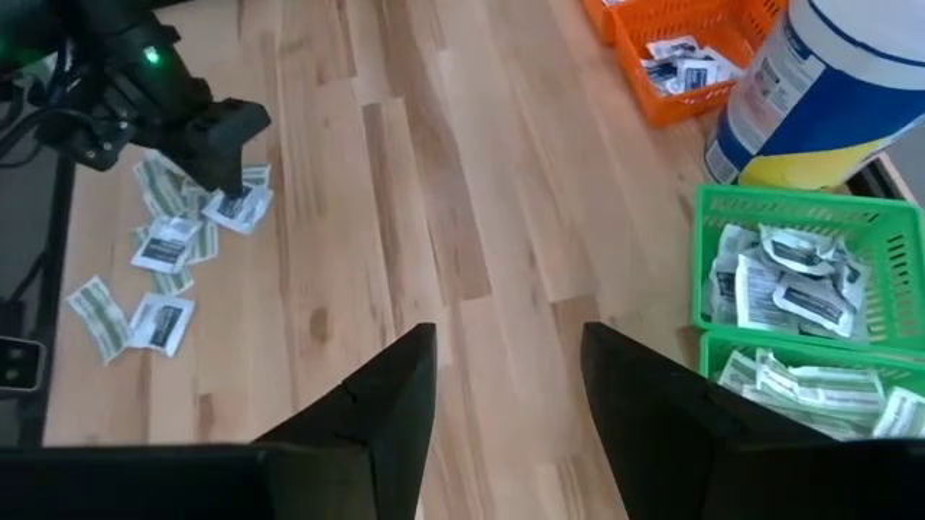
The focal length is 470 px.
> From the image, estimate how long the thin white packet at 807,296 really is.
5.4 cm
